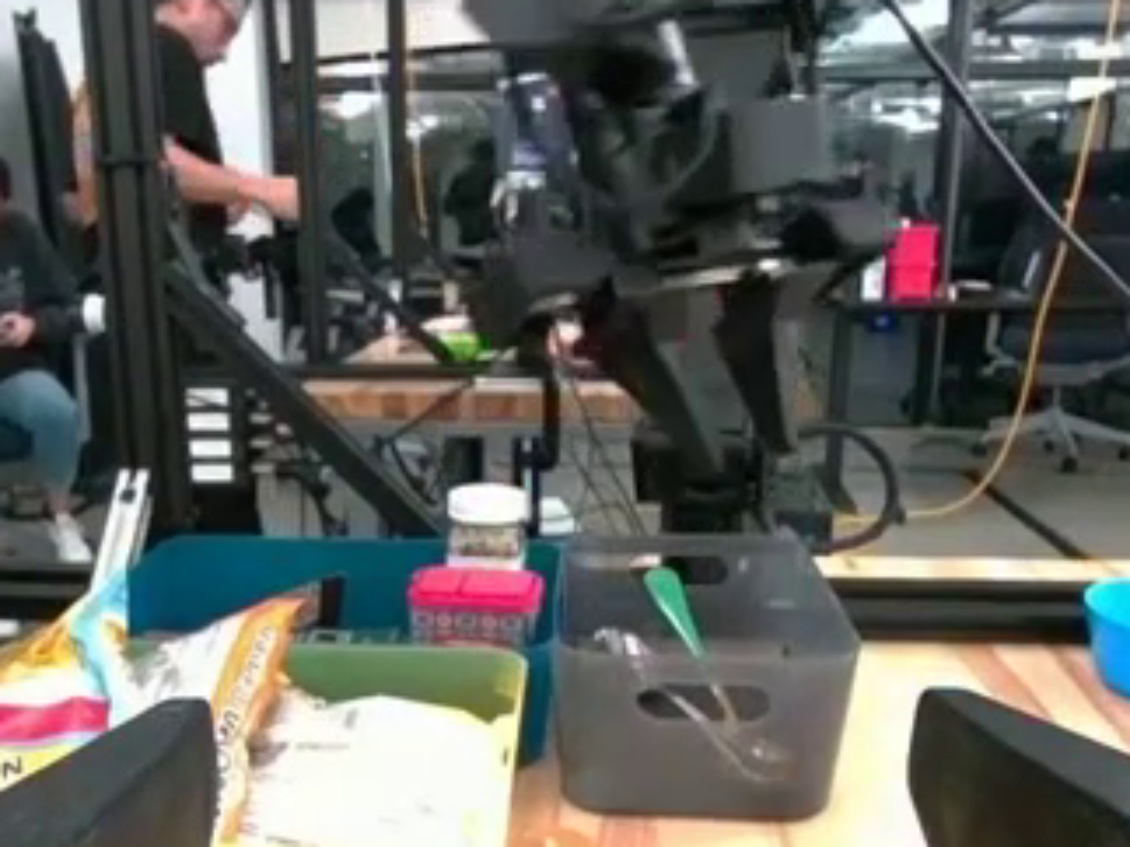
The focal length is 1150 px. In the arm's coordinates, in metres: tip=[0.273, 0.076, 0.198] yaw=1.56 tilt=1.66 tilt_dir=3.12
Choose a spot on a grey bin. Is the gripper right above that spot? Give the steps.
Grey bin: pixel (701, 719)
Going straight down, the gripper lands: below the image
Error right in the image ≈ 0.075 m
Error up in the image ≈ 0.355 m
Image right, in the arm's axes = (cos(yaw), sin(yaw)) = (cos(1.56), sin(1.56)) = (0.011, 1.000)
Image up, in the arm's axes = (-sin(yaw), cos(yaw)) = (-1.000, 0.011)
Move = error right * image right + error up * image up = 0.075 * (0.011, 1.000) + 0.355 * (-1.000, 0.011) = (-0.354, 0.079) m
New position = tip + move = (0.273, 0.076) + (-0.354, 0.079) = (-0.081, 0.155) m
Distance to move = sqrt((-0.354)^2 + 0.079^2) = 0.363 m
Lined up (within 0.02 m)? 0.363 >= 0.02, so no
